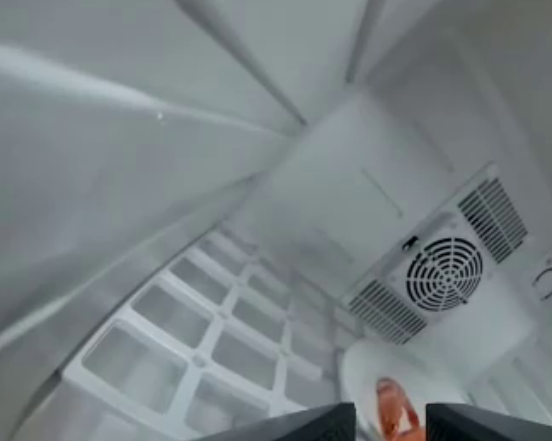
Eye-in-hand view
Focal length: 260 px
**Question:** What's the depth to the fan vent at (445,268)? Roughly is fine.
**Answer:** 19 centimeters

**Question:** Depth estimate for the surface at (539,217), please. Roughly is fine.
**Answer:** 17 centimeters

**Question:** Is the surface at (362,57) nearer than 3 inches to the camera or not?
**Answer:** no

